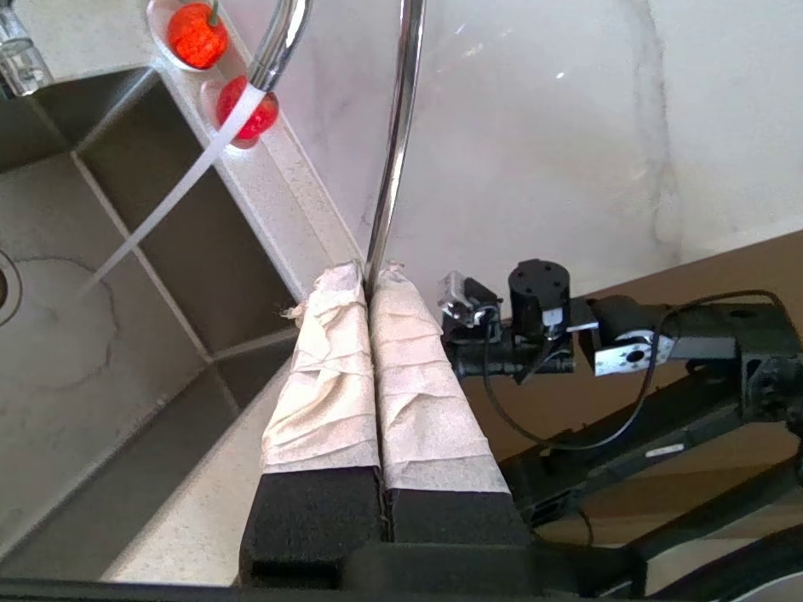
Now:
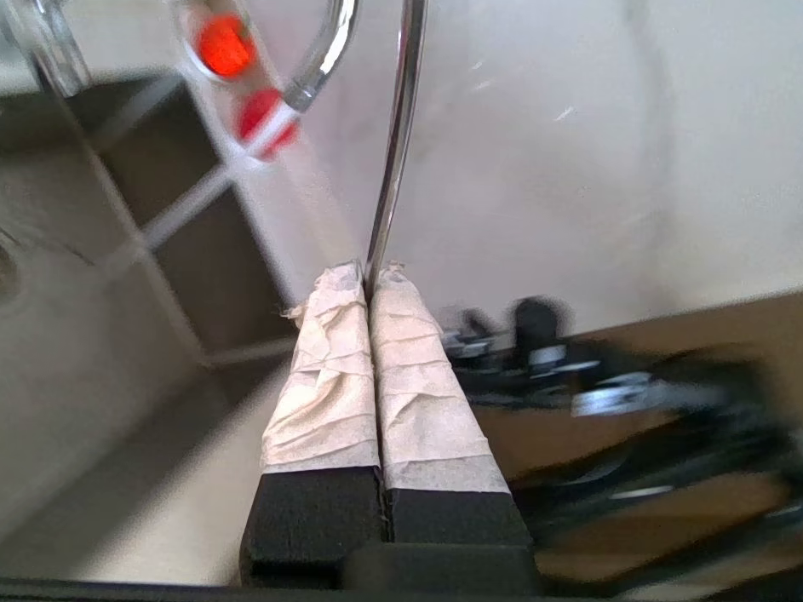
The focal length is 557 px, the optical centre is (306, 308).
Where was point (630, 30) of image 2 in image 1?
out of view
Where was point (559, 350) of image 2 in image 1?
[562, 313]
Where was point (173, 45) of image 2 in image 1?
[142, 39]
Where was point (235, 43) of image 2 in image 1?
[204, 30]
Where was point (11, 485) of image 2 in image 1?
[18, 497]
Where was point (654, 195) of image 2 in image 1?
[650, 145]
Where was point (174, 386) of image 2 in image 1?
[177, 384]
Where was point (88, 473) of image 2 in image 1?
[95, 479]
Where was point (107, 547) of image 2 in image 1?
[114, 552]
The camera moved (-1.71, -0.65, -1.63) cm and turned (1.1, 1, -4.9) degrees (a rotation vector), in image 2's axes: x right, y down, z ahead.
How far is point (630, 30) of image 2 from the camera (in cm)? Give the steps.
In image 1: out of view, so can't triangulate
Estimated depth ≈ 60.1 cm
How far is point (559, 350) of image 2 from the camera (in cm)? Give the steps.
In image 1: (562, 313)
Lens distortion: small
Without the rotation = (562, 313) rotated by (-1.1, -1, 4.9) degrees = (549, 345)
Shift in x = 549 - 559 = -10 px
Pixels from centre = 549 - 306 = 243 px
Depth = (focal length · move right - pixels from centre · move ahead) / shift = (557 · (-1.71) - 243 · (-1.63)) / (-10) = (-952.47 - (-396.09)) / (-10) = -556.38 / (-10) = 55.6 cm
